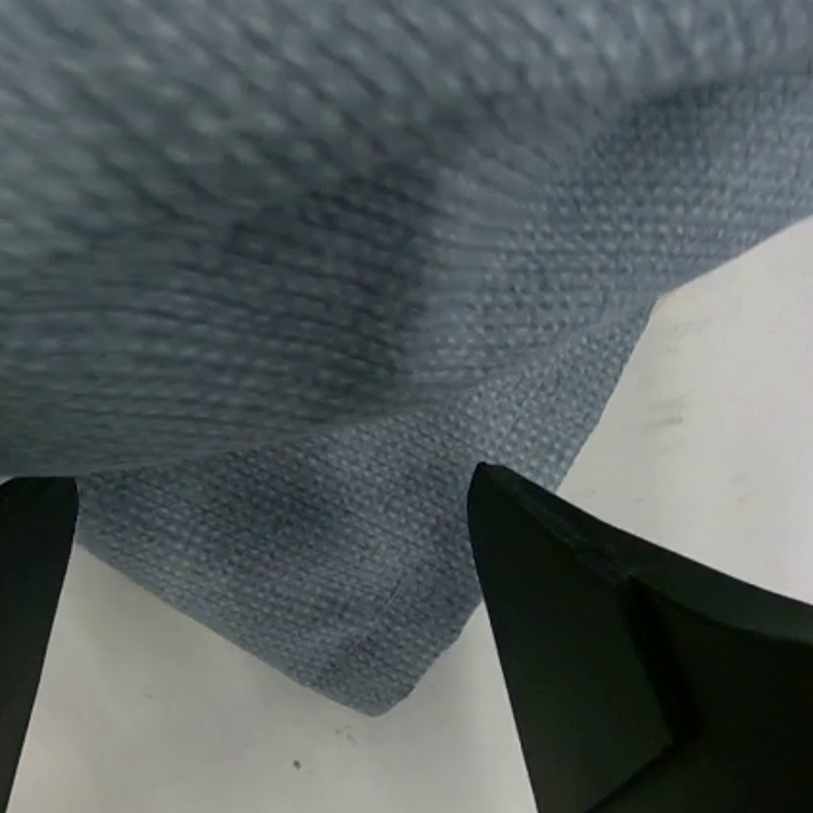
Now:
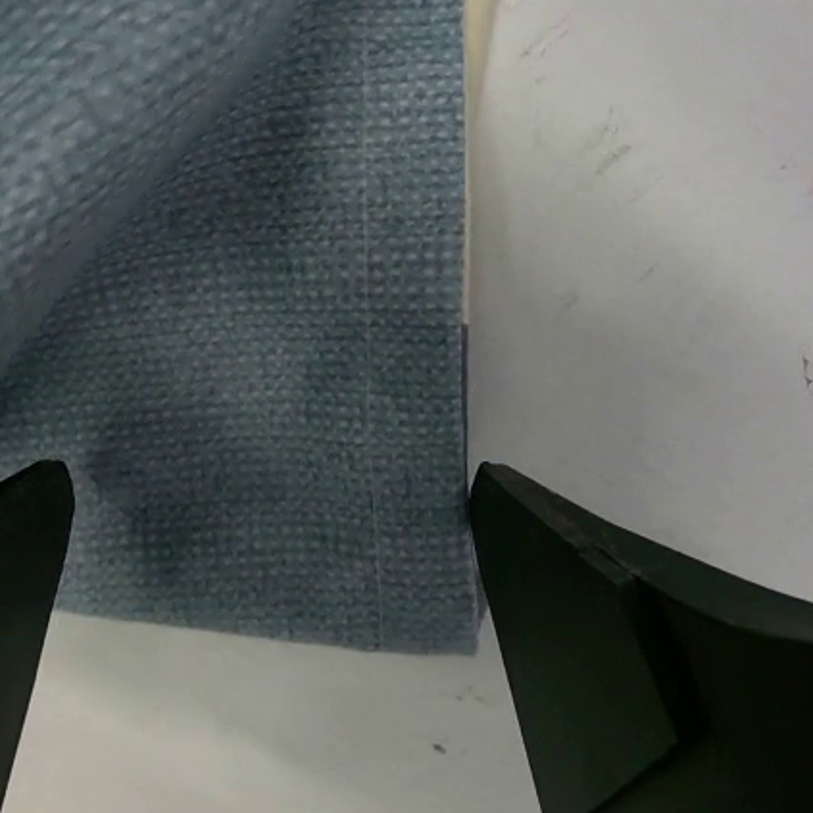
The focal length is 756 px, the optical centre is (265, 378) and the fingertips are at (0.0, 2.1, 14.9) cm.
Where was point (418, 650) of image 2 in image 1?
[340, 700]
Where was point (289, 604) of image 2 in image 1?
[273, 638]
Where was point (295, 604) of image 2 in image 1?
[278, 640]
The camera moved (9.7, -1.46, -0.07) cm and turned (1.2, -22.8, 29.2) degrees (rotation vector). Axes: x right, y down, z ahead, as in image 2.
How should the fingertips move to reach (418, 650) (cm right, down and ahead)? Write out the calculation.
In image 1: (340, 700)
Lens distortion: small
Without the rotation = (340, 700) rotated by (-1.2, 22.8, -29.2) degrees = (857, 601)
Disparity in x = 857 - 418 = 439 px
Pixels from centre = 857 - 265 = 592 px
Depth = (focal length * move right - pixels from centre * move ahead) / disparity = (756 * 9.7 - 592 * (-0.07)) / 439 = (7333.2 - (-41.44)) / 439 = 7374.64 / 439 = 16.8 cm
Right of the camera = (x - centre x) * depth / focal length = (418 - 265) * 16.8 / 756 = 3.4 cm
Down from the camera = (y - centre y) * depth / focal length = (650 - 378) * 16.8 / 756 = 6.0 cm
From the fingertips = (right, down, depth) - fingertips = (3.4, 6.0, 16.8) - (0.0, 2.1, 14.9) = (3.4, 3.9, 1.9) cm
If I closed now, would that point be between the fingertips? no
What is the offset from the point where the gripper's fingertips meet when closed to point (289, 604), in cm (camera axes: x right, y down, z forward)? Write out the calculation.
In image 1: (273, 638)
Lens distortion: small
Without the rotation = (273, 638) rotated by (-1.2, 22.8, -29.2) degrees = (735, 565)
Disparity in x = 735 - 289 = 446 px
Pixels from centre = 735 - 265 = 470 px
Depth = (focal length * move right - pixels from centre * move ahead) / disparity = (756 * 9.7 - 470 * (-0.07)) / 446 = (7333.2 - (-32.9)) / 446 = 7366.1 / 446 = 16.5 cm
Right of the camera = (x - centre x) * depth / focal length = (289 - 265) * 16.5 / 756 = 0.5 cm
Down from the camera = (y - centre y) * depth / focal length = (604 - 378) * 16.5 / 756 = 4.9 cm
From the fingertips = (right, down, depth) - fingertips = (0.5, 4.9, 16.5) - (0.0, 2.1, 14.9) = (0.5, 2.8, 1.6) cm
If I closed now, would that point be between the fingertips? no
